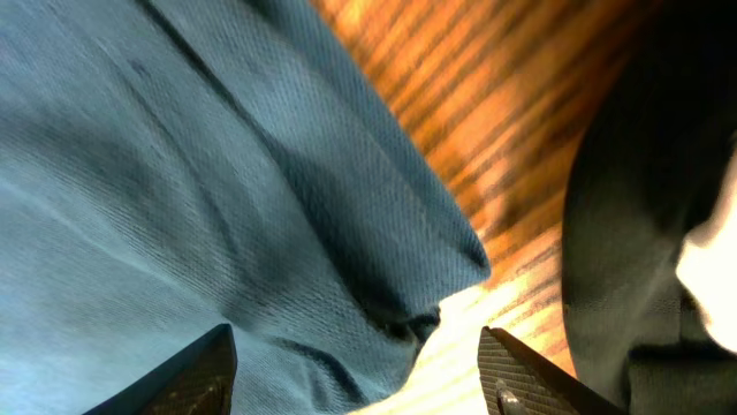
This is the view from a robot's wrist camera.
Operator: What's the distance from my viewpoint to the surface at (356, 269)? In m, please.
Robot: The camera is 0.086 meters from the surface at (356, 269).
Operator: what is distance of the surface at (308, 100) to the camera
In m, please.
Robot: It's about 0.071 meters away.
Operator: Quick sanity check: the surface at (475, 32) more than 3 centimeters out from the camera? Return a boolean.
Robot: true
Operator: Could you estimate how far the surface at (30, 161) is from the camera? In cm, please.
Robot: The depth is 8.9 centimeters.
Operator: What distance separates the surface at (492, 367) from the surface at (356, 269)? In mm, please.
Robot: It's about 39 millimeters.
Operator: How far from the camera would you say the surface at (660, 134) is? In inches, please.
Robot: About 2.6 inches from the camera.
